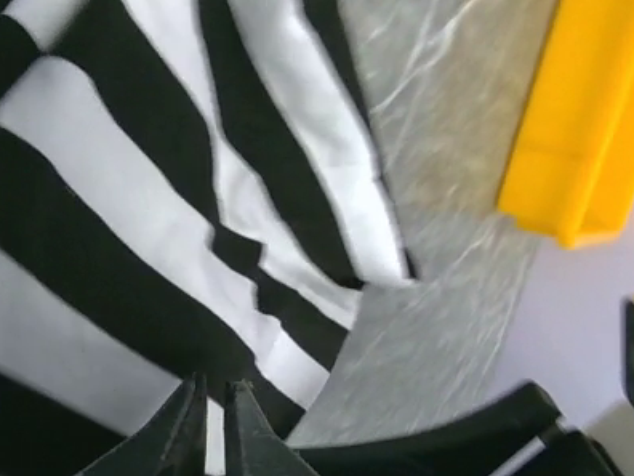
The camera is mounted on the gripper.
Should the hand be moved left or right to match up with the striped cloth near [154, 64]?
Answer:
From what I can see, left.
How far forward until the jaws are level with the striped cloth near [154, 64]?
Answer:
59 millimetres along the approach axis.
